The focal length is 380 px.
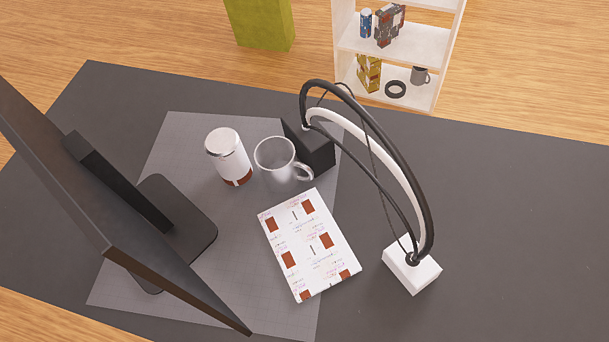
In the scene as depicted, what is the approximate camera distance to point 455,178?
2.458 ft

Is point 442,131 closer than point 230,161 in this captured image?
No

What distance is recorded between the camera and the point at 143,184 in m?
0.806

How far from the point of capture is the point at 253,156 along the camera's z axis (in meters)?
0.824

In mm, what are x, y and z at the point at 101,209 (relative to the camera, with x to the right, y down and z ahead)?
(-170, 32, 322)

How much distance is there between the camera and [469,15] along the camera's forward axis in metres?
2.280

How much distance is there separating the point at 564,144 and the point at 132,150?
2.983ft

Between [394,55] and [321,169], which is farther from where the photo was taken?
[394,55]

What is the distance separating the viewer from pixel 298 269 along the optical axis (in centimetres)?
68.0

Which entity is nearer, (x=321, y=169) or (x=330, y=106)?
(x=321, y=169)

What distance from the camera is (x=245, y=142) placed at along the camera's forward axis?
2.774ft

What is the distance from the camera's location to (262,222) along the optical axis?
2.405 ft

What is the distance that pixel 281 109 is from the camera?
883 mm

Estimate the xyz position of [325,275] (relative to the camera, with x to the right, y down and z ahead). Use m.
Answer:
(0.037, 0.182, 0.670)

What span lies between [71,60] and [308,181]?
2.394 metres

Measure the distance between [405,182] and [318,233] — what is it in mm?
211

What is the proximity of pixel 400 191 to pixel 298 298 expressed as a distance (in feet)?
0.928
